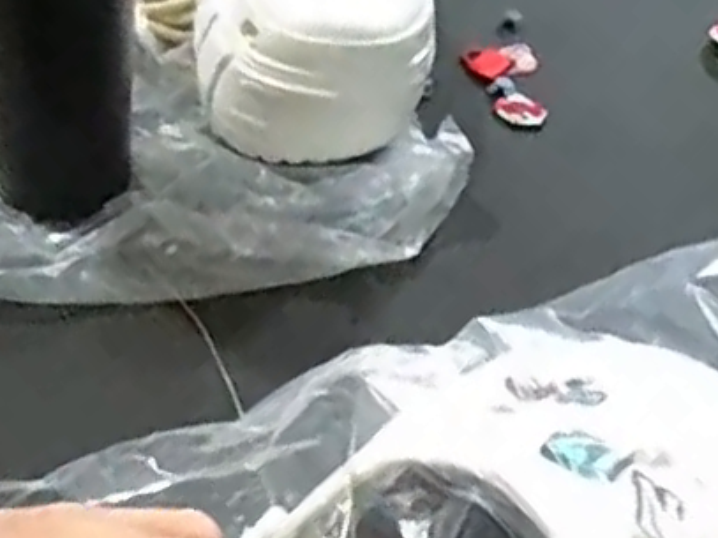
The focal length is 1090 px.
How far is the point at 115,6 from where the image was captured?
0.421m

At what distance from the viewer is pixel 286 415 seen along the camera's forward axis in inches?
11.81

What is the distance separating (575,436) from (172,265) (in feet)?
0.653

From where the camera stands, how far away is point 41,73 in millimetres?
428

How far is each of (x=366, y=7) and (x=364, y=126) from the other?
53mm

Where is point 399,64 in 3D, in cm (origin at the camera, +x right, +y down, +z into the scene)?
(1.6, -9.2, 49.0)

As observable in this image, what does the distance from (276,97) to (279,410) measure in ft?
0.714

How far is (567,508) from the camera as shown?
30.4 cm

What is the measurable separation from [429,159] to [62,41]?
0.557 feet

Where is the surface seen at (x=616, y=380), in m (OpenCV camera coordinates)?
(0.080, 0.035, 0.364)

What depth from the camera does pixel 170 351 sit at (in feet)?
1.531

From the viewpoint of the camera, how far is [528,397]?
333 millimetres

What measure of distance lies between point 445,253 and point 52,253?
0.175 metres

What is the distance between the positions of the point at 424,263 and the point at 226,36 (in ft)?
0.453

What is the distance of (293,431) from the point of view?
0.979ft

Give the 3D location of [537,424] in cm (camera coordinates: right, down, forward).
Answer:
(5.0, 4.4, 32.7)

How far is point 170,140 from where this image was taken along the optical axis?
498 mm

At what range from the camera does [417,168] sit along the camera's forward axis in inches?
19.48
